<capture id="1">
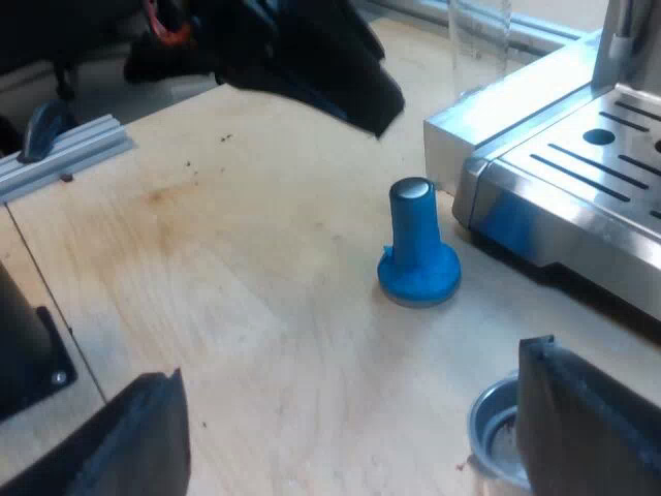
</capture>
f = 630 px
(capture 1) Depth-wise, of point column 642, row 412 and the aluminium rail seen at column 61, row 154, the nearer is point column 642, row 412.
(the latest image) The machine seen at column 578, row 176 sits 354 mm from the camera.
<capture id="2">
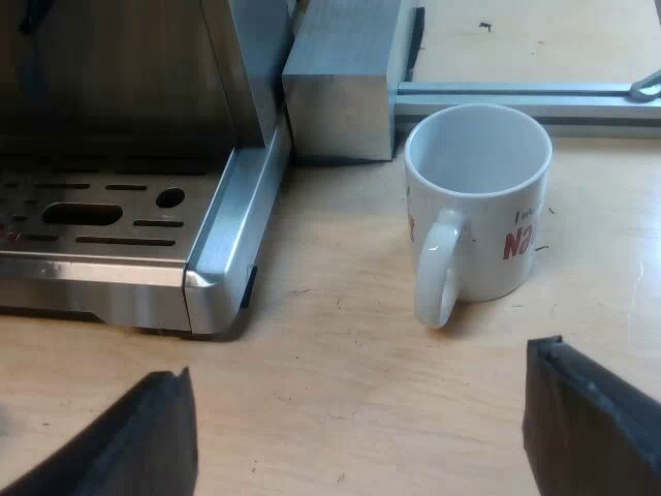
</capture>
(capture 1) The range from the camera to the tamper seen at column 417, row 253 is 362 mm.
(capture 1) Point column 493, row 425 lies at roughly 283 mm from the camera.
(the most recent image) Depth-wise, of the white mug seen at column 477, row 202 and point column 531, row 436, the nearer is point column 531, row 436.
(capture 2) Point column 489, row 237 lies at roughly 355 mm from the camera.
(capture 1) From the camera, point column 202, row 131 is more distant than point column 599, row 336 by 239 mm.
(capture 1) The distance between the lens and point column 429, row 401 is 325 mm.
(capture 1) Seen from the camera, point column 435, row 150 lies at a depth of 440 mm.
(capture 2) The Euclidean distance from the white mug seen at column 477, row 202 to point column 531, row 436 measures 237 mm.
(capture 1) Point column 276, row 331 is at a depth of 378 mm.
